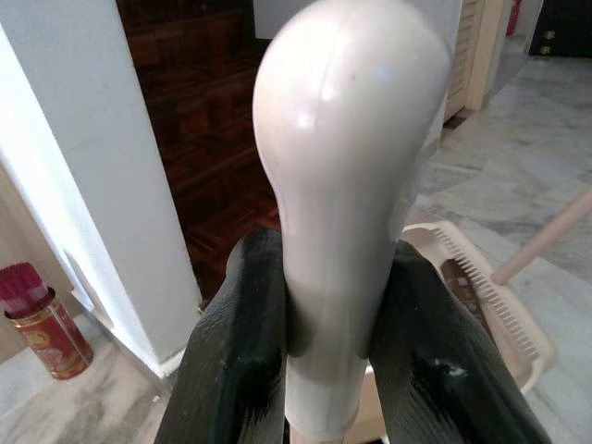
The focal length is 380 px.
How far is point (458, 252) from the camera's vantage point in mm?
535

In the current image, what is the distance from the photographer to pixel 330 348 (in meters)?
0.079

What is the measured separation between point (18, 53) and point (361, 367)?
0.587 meters

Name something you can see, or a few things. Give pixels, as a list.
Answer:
- broom handle (348,184)

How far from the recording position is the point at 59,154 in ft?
1.823

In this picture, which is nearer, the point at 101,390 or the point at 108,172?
the point at 108,172

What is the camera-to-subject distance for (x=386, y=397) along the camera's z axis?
7.1 cm

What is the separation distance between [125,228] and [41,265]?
541mm

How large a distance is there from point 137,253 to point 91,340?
1.763 ft

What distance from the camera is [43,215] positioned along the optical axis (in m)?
0.874

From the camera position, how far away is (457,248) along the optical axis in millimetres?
537

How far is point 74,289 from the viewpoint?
1114 millimetres

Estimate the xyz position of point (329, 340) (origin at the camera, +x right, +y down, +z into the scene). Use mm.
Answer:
(6, 25, 77)

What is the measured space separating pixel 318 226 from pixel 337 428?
0.237 feet

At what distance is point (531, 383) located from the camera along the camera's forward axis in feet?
1.408

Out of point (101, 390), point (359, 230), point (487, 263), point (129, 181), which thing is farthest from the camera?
point (101, 390)

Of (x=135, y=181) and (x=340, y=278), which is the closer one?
(x=340, y=278)

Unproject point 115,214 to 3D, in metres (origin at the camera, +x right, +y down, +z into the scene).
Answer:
(-0.317, -0.012, 0.649)
